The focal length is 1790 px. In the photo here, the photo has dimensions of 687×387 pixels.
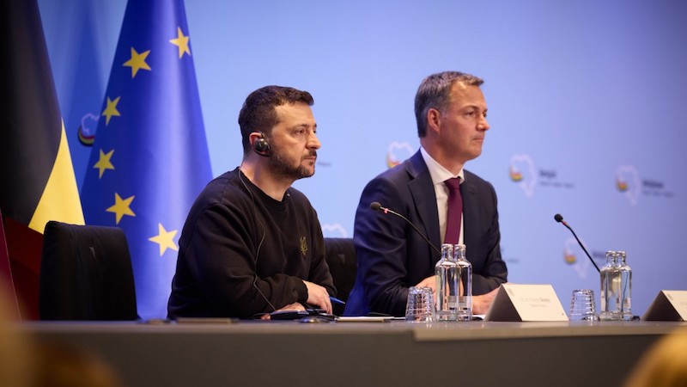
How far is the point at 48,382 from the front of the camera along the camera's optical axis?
1.13m

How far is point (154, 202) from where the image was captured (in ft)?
27.3

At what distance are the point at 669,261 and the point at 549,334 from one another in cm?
882

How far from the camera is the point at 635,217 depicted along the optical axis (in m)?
12.2

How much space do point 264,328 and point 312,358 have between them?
0.10 metres

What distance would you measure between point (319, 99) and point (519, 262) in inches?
76.5

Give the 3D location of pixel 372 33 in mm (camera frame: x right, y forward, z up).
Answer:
(164, 10227, 910)

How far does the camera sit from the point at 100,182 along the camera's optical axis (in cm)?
823

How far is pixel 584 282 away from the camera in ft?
37.4

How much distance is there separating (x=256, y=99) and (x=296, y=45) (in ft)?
8.96

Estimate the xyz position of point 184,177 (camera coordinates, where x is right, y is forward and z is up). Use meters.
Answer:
(-0.76, 8.48, 0.08)

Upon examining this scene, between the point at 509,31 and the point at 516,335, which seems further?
the point at 509,31

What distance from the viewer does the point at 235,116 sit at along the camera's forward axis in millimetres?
9320

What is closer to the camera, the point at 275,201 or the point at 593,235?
the point at 275,201

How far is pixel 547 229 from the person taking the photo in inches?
442

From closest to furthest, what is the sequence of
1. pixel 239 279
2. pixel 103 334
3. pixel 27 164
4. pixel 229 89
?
pixel 103 334 → pixel 239 279 → pixel 27 164 → pixel 229 89

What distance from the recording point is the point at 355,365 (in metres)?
3.14

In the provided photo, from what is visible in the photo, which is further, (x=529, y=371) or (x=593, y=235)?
(x=593, y=235)

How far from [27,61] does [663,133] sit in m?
6.14

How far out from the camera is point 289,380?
9.88ft

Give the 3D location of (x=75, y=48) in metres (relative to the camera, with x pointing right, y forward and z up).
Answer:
(-1.31, 8.72, 0.71)

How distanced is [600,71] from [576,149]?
2.27ft

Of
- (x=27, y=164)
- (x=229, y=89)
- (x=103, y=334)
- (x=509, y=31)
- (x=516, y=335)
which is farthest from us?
(x=509, y=31)
